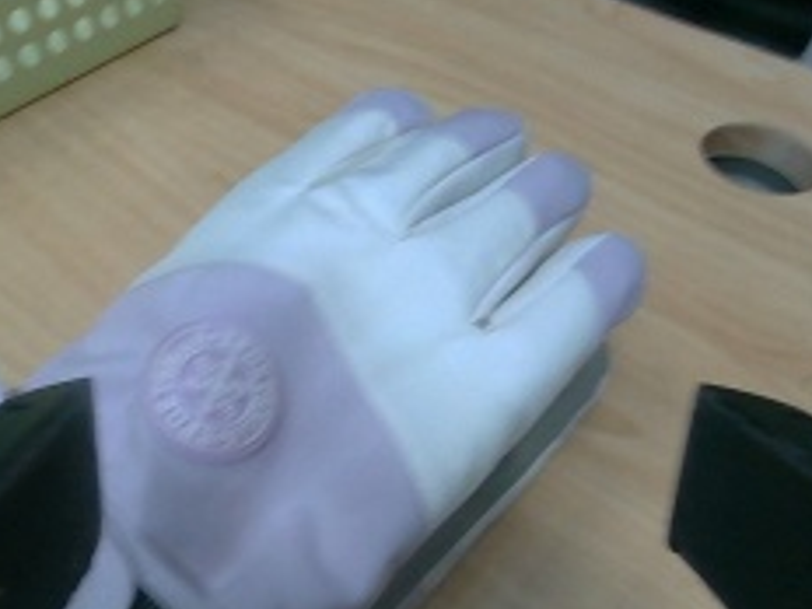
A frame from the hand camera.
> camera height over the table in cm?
It's 20.0 cm up.
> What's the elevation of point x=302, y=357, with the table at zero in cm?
Its height is 7.3 cm.
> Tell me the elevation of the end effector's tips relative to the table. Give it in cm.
The drop is 10.6 cm.
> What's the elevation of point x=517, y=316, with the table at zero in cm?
Its height is 6.8 cm.
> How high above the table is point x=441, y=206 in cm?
It's 7.3 cm up.
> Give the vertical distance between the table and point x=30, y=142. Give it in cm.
It's 0.0 cm up.
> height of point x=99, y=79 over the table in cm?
It's 0.0 cm up.
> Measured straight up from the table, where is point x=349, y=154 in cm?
Its height is 7.6 cm.
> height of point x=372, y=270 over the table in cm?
It's 7.5 cm up.
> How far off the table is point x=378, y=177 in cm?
Its height is 7.9 cm.
